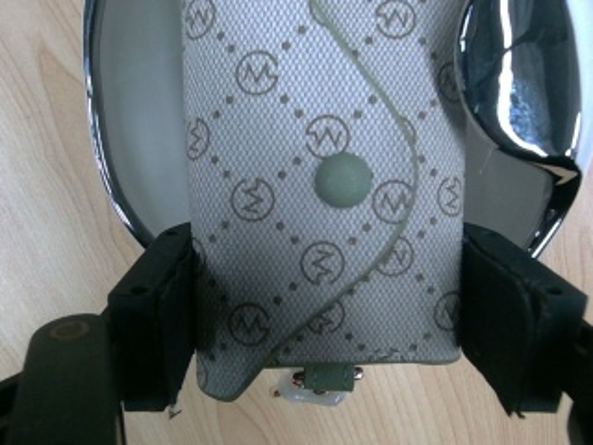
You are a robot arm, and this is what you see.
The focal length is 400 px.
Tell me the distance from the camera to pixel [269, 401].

Somewhere near 22.1 cm.

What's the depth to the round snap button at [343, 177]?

Looks like 7.9 cm.

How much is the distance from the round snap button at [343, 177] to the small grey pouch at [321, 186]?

Somewhere around 0.5 cm.

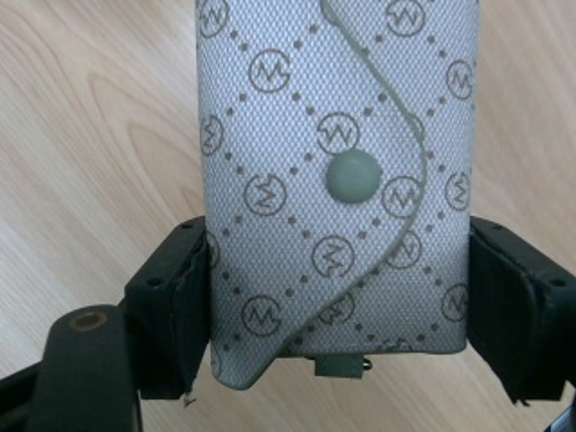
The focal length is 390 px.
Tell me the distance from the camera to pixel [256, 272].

Somewhere near 8.2 cm.

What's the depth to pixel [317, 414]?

Looks like 20.0 cm.

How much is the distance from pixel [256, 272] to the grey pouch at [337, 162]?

Somewhere around 2.8 cm.

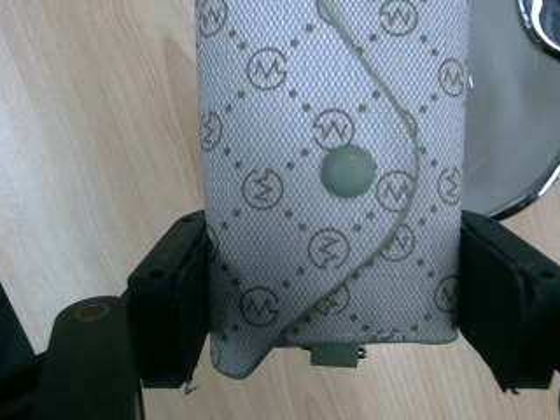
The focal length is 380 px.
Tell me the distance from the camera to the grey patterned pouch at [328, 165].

Somewhere near 7.8 cm.

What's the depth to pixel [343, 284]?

Looks like 8.2 cm.

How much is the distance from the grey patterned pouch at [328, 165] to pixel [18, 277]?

Somewhere around 20.8 cm.

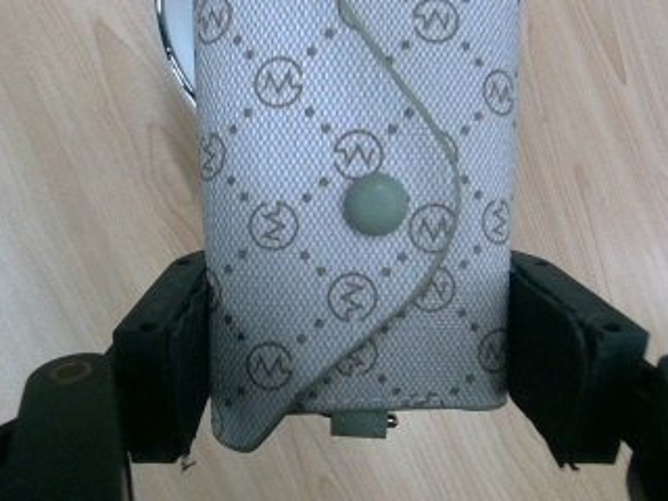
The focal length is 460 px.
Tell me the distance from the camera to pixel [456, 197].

Somewhere near 8.1 cm.

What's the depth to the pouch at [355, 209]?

Looks like 7.8 cm.

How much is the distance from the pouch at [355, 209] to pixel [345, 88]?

Somewhere around 2.0 cm.

